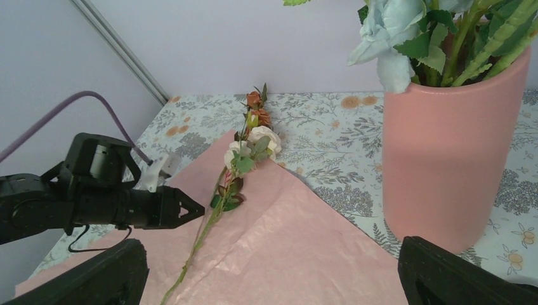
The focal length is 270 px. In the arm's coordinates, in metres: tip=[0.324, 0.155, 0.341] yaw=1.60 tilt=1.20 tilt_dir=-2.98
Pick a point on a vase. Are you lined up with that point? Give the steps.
Vase: pixel (449, 125)
Where the gripper would land if lowered straight down: below the picture
Error right in the picture ≈ 0.105 m
Error up in the picture ≈ 0.109 m
Picture right, in the arm's axes = (cos(yaw), sin(yaw)) = (cos(1.60), sin(1.60)) = (-0.029, 1.000)
Picture up, in the arm's axes = (-sin(yaw), cos(yaw)) = (-1.000, -0.029)
Move = error right × picture right + error up × picture up = 0.105 × (-0.029, 1.000) + 0.109 × (-1.000, -0.029) = (-0.112, 0.102) m
Goal = tip + move = (0.324, 0.155) + (-0.112, 0.102) = (0.212, 0.257) m
Length of the move = √((-0.112)² + 0.102²) = 0.151 m
Lined up (within 0.02 m)? 0.151 ≥ 0.02, so no
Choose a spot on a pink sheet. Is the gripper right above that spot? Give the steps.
Pink sheet: pixel (285, 254)
Where the gripper would land if lowered straight down: below the picture
Error right in the picture ≈ -0.101 m
Error up in the picture ≈ 0.136 m
Picture right, in the arm's axes = (cos(yaw), sin(yaw)) = (cos(1.60), sin(1.60)) = (-0.029, 1.000)
Picture up, in the arm's axes = (-sin(yaw), cos(yaw)) = (-1.000, -0.029)
Move = error right × picture right + error up × picture up = -0.101 × (-0.029, 1.000) + 0.136 × (-1.000, -0.029) = (-0.133, -0.105) m
Goal = tip + move = (0.324, 0.155) + (-0.133, -0.105) = (0.191, 0.050) m
Length of the move = √((-0.133)² + (-0.105)²) = 0.169 m
Lined up (within 0.02 m)? 0.169 ≥ 0.02, so no
